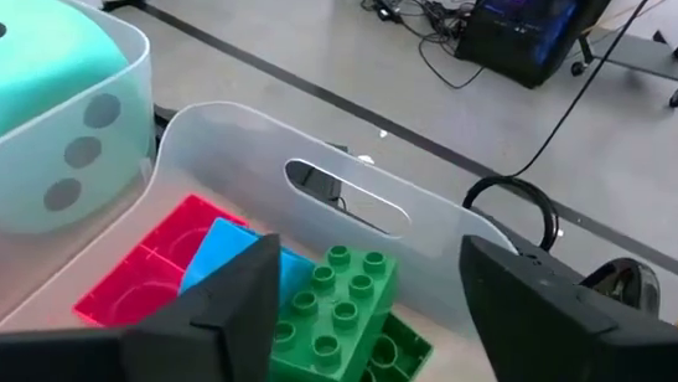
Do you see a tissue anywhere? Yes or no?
no
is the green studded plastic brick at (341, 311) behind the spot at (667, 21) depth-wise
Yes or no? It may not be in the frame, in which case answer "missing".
no
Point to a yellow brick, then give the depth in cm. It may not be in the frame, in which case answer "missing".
missing
